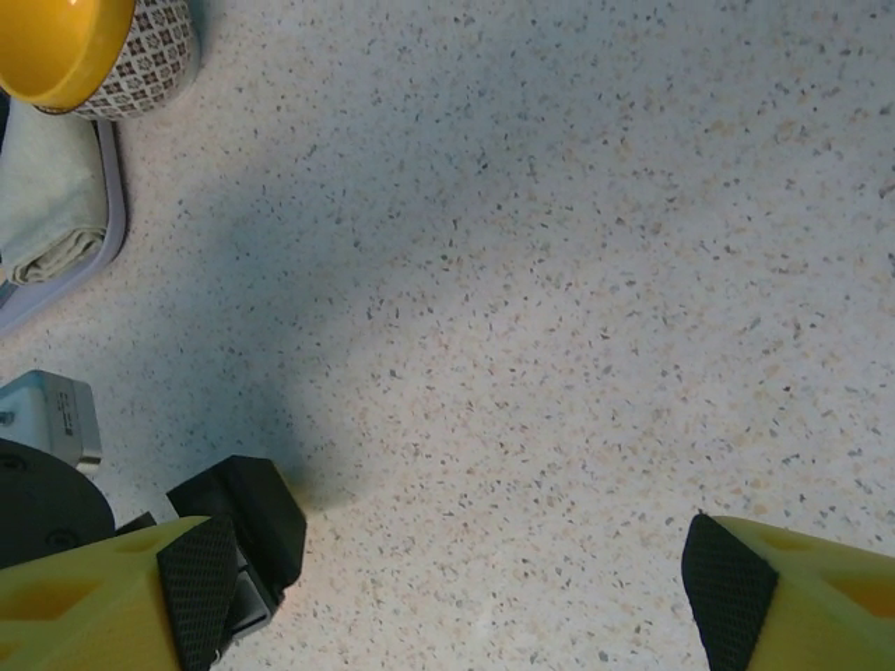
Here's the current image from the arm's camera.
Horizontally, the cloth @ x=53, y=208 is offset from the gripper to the left.
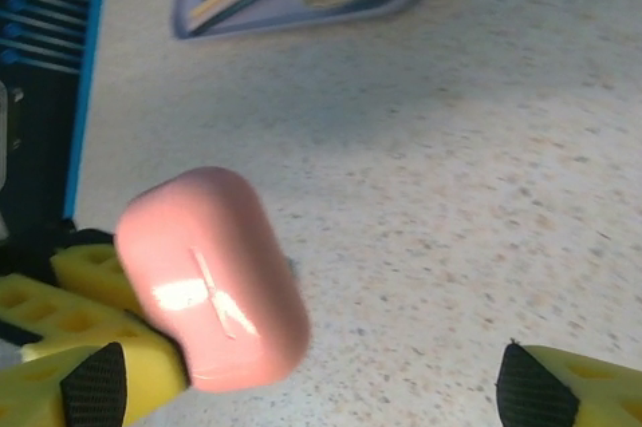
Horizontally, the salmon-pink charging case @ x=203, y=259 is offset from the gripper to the left.
